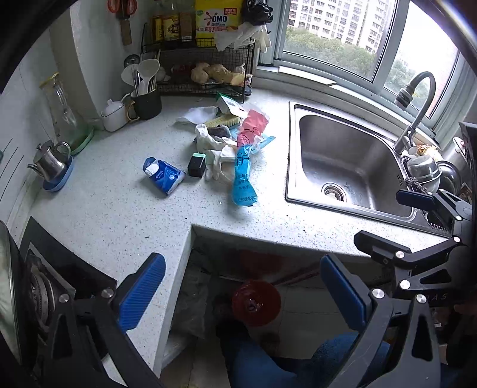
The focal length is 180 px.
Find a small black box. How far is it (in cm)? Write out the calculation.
Position in the image: (196, 165)
Edge pixels: (194, 177), (199, 153)
Size in the image = √((199 - 194)² + (177 - 153)²) = 25 px
True size ≈ 4.8 cm
Distance from the camera = focal length × true size / size in the image = 180 × 4.8 / 25 = 34.6 cm
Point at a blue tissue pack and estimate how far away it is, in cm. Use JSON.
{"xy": [164, 175], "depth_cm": 31.7}
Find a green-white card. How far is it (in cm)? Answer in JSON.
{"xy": [231, 104], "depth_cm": 40.4}
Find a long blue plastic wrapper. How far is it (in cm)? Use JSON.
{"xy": [242, 175], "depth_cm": 29.2}
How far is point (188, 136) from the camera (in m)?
0.414
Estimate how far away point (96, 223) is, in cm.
27.8
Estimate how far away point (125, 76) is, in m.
0.373
